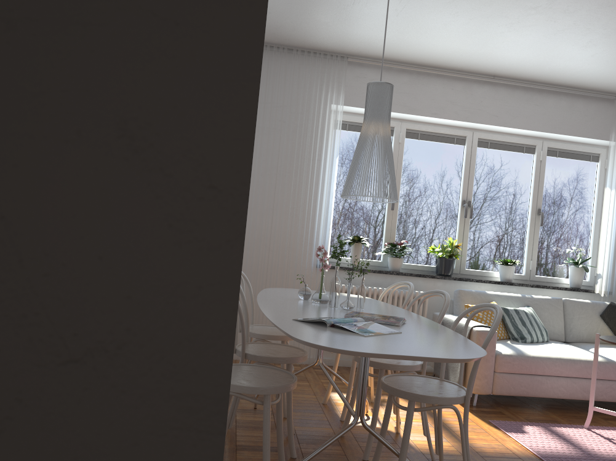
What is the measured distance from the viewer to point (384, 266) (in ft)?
17.8

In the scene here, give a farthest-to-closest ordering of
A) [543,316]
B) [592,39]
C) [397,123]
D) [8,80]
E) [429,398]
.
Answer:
[397,123] → [543,316] → [592,39] → [429,398] → [8,80]

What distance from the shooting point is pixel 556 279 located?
5655 millimetres

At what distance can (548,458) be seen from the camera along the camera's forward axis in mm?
3132

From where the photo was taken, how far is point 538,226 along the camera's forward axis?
222 inches

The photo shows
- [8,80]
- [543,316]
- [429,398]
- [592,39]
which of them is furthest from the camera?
[543,316]

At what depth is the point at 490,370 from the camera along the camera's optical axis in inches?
162

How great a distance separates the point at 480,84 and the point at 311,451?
3.93 m

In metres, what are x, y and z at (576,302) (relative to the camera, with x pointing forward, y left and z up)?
(5.10, -2.52, -0.68)

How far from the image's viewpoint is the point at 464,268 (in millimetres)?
5525

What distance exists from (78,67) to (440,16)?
167 inches

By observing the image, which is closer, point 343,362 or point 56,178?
point 56,178

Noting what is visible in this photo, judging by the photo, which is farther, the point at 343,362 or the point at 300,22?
the point at 343,362

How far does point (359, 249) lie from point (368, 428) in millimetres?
2865

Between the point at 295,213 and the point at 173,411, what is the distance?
4.68 metres

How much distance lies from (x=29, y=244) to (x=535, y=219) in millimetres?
5891

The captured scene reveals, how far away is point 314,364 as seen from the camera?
3535mm

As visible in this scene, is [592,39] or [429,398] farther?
[592,39]

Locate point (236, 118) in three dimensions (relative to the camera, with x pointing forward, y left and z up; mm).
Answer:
(331, 43, 68)

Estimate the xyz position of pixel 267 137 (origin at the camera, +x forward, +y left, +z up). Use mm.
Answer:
(4970, 369, 846)

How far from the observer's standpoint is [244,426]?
322 cm

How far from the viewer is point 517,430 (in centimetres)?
363

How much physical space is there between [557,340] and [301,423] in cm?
285
